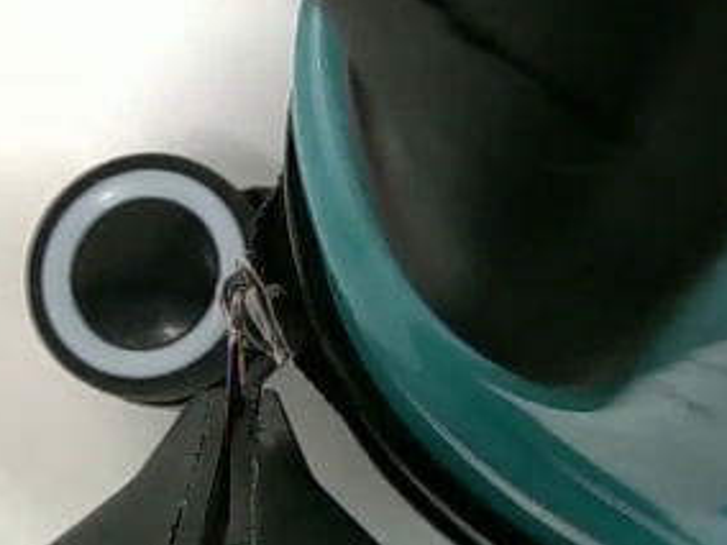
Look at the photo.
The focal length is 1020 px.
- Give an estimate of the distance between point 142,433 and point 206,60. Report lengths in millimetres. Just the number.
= 105
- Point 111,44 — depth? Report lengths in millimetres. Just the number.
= 282
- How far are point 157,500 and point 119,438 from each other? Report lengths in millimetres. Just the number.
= 155
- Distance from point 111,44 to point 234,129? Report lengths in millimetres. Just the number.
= 46
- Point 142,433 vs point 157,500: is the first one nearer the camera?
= No.
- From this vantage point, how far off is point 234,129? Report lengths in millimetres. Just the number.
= 271
